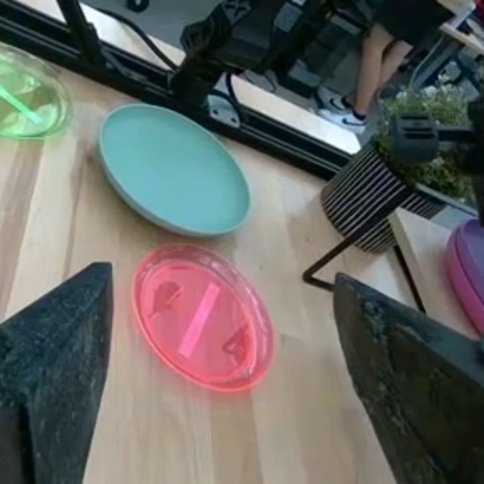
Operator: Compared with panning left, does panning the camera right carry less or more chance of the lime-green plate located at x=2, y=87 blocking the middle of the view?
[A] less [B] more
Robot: [A]
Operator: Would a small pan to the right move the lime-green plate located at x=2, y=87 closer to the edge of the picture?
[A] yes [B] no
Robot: [A]
